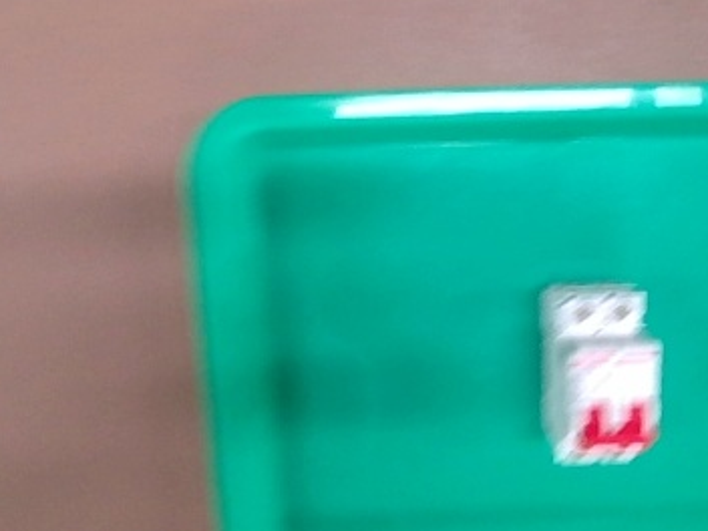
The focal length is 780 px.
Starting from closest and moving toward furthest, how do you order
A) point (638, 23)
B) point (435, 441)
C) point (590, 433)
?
point (590, 433), point (638, 23), point (435, 441)

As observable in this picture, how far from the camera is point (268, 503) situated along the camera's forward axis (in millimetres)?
396

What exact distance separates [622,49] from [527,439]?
19.7 cm

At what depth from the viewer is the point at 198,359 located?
39.8 cm

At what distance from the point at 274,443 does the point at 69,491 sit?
11.4 cm

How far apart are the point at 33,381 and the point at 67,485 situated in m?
0.059

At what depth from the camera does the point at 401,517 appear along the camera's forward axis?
0.406 meters

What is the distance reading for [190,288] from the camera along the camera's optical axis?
1.285 feet

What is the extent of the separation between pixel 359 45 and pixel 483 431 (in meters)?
0.200

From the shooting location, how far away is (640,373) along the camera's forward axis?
1.053 feet

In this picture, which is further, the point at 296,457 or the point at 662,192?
the point at 296,457

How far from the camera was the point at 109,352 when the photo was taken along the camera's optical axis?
40.0cm

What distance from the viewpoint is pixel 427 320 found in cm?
38.7

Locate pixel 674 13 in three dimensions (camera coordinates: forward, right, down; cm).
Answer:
(35.6, 14.9, -11.7)

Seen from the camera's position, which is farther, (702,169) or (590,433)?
(702,169)

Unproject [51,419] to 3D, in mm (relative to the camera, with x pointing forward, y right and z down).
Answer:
(408, -156, 80)

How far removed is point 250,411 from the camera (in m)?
0.380

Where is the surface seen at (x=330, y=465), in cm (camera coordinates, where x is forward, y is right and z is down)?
(40.3, -1.2, 10.5)

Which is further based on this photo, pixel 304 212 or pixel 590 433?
pixel 304 212

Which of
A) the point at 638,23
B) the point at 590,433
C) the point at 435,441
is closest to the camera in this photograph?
the point at 590,433

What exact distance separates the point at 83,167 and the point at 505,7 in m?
0.213

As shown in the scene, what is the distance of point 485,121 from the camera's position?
0.350m

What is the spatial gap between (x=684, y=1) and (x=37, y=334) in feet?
1.155
